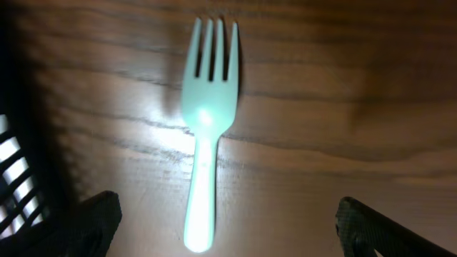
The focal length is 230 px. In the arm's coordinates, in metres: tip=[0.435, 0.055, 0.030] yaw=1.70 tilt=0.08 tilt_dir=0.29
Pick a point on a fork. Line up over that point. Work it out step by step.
Fork: pixel (210, 96)
Where the gripper would land: (225, 150)
Error right in the image ≈ -0.007 m
Error up in the image ≈ 0.038 m
Image right, in the arm's axes = (cos(yaw), sin(yaw)) = (cos(1.70), sin(1.70)) = (-0.129, 0.992)
Image up, in the arm's axes = (-sin(yaw), cos(yaw)) = (-0.992, -0.129)
Move = error right × image right + error up × image up = -0.007 × (-0.129, 0.992) + 0.038 × (-0.992, -0.129) = (-0.037, -0.012) m
Goal = tip + move = (0.435, 0.055) + (-0.037, -0.012) = (0.398, 0.043) m
Length of the move = √((-0.037)² + (-0.012)²) = 0.039 m
Lined up to begin with (within 0.02 m)? 0.039 ≥ 0.02, so no
